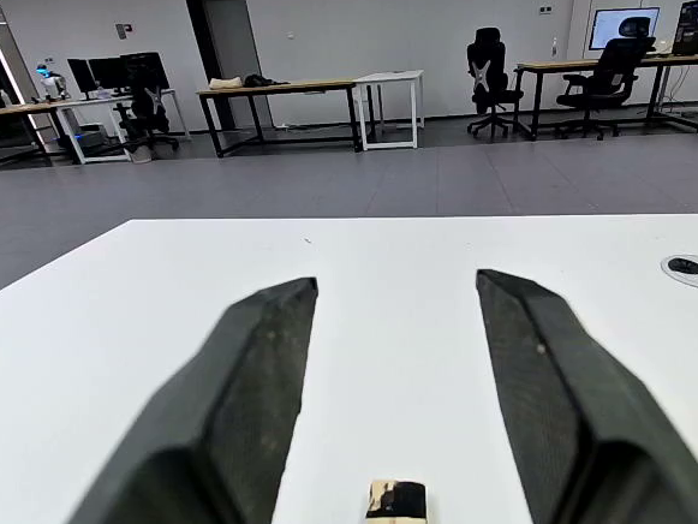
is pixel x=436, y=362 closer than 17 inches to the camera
Yes
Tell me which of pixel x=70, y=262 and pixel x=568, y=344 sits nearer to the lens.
Looks like pixel x=568, y=344.
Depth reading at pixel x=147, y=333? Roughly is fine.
Roughly 14 inches.
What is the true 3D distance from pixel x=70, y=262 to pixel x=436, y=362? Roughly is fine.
I'd say 20 inches.
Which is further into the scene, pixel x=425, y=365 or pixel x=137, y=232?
Farther: pixel x=137, y=232
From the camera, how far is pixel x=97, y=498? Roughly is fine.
That's 2 inches.
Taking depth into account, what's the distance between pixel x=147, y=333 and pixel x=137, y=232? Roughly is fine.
Somewhere around 12 inches.
